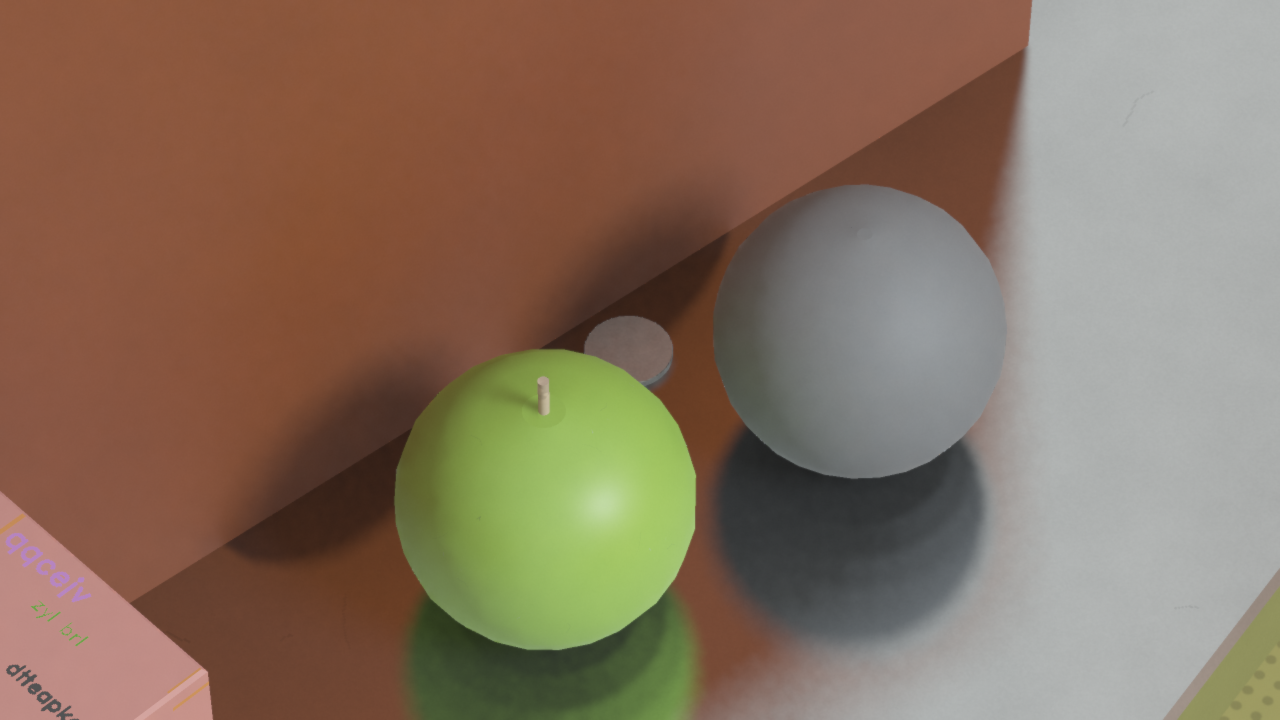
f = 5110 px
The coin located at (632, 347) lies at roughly 1.20 meters from the camera.
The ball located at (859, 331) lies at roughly 1.13 meters from the camera.
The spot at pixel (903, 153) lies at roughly 1.24 meters from the camera.
